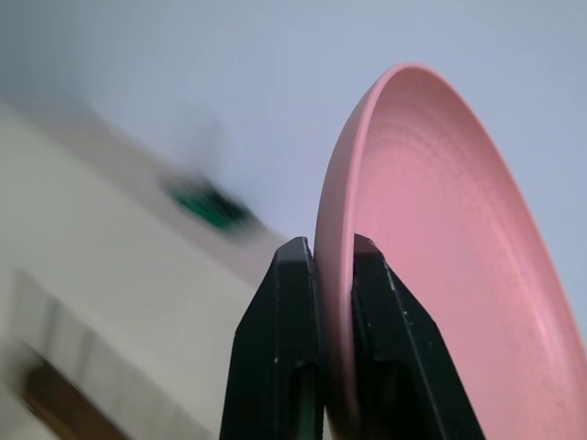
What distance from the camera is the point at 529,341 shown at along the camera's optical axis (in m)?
0.20

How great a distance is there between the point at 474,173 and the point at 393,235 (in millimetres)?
83

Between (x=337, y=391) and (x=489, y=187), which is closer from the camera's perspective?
(x=337, y=391)

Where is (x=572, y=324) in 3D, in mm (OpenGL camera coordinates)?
(156, -58, -209)

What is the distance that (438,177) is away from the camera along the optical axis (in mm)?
176

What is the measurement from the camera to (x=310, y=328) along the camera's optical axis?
63 mm

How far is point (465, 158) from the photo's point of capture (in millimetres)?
189

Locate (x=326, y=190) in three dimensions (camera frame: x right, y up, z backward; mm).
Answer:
(8, 7, -87)

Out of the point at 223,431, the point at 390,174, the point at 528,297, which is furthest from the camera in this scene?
the point at 528,297

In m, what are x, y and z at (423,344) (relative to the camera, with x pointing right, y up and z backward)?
(0.022, -0.021, -0.062)

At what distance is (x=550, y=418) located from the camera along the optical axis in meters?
0.18

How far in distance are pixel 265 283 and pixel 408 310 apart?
0.086 ft

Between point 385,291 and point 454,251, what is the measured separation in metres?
0.12

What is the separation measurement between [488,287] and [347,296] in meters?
0.16

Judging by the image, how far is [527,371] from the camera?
0.20 meters

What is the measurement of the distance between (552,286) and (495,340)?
5.2 cm

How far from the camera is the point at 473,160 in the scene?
0.629 feet

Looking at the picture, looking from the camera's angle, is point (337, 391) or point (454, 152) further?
point (454, 152)

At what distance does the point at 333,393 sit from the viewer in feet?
0.22

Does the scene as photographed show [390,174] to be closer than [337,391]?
No

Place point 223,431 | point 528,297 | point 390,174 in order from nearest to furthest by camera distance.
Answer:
point 223,431 < point 390,174 < point 528,297

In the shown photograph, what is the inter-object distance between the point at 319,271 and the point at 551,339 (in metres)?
0.20

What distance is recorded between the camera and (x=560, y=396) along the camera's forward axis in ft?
0.63
